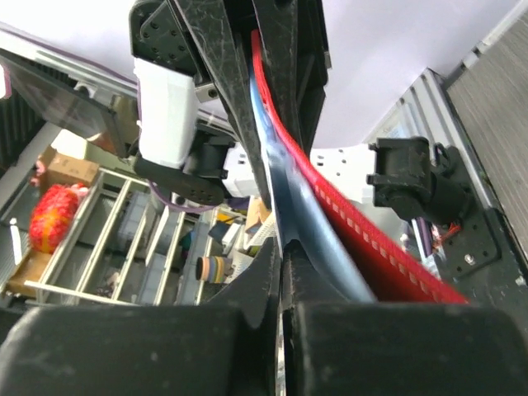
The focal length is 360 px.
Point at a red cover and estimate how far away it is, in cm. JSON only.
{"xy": [58, 205], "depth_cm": 344.7}
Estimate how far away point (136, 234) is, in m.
3.769
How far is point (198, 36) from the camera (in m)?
0.145
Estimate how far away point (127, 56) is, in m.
0.655
